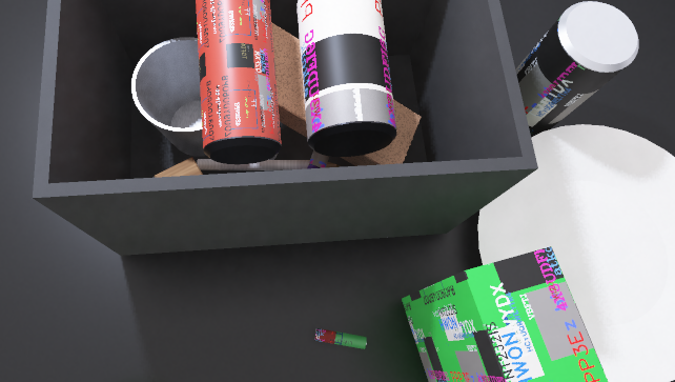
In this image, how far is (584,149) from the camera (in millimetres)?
504

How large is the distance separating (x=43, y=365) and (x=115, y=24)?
29.8cm

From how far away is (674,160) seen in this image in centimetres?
50.2

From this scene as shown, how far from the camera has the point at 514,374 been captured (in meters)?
0.288

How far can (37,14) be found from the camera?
19.54 inches

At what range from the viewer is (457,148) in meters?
0.416

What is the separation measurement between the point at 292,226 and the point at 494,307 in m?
0.164

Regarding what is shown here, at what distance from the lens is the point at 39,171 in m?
0.276

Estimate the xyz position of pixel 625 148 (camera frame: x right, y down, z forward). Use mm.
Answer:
(279, -40, 506)

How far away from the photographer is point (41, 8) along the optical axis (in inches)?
19.64

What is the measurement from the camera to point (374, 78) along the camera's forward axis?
35.3 centimetres

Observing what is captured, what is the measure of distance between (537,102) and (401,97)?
0.414 ft

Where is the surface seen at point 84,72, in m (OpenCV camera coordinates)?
(-0.182, -0.086, 0.348)

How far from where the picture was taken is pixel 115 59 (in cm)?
42.7

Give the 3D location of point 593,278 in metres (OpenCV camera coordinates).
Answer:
(0.235, 0.081, 0.475)
